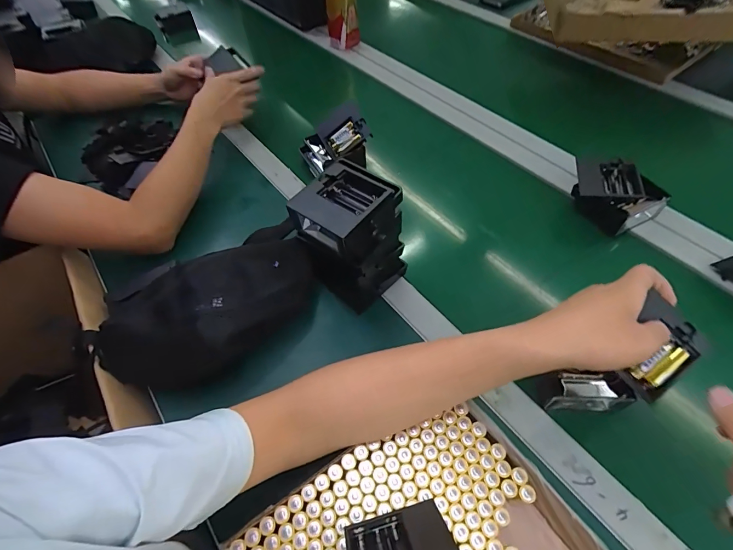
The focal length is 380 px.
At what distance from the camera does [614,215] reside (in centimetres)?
53.8

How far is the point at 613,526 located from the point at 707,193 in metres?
0.868

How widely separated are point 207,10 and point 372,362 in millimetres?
1873

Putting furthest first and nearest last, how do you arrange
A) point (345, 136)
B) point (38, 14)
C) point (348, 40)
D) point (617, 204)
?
point (38, 14) > point (348, 40) > point (345, 136) > point (617, 204)

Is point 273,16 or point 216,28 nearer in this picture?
point 273,16

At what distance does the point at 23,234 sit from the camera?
53.9 centimetres

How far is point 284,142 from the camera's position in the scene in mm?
810

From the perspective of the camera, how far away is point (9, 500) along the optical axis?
0.206 m

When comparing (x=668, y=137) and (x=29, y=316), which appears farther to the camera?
(x=668, y=137)

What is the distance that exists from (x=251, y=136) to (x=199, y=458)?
66.1cm

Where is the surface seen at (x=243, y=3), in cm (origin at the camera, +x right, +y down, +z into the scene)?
(-51.3, -113.5, 159.0)

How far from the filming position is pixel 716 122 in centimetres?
78.8

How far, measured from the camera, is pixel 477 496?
33.2 cm

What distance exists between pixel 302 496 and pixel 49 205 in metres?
0.520

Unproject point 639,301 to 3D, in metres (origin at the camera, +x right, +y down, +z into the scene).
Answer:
(0.240, 0.023, 0.336)

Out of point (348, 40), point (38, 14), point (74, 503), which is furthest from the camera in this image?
point (38, 14)

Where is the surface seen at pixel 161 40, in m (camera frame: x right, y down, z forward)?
(-0.711, -0.812, 1.321)

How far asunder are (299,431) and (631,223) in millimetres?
544

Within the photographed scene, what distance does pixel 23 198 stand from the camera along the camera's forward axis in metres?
0.519

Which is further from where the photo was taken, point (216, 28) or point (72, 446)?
point (216, 28)

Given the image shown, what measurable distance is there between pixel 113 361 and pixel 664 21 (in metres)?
1.019

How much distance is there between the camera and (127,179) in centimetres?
69.3

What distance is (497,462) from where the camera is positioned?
1.135 ft
